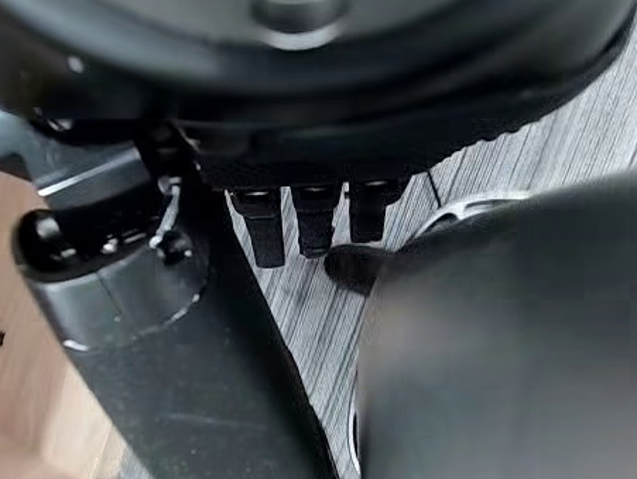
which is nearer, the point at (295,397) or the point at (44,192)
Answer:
point at (44,192)
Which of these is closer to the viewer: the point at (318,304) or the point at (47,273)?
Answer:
point at (47,273)
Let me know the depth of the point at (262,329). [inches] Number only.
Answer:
2.9
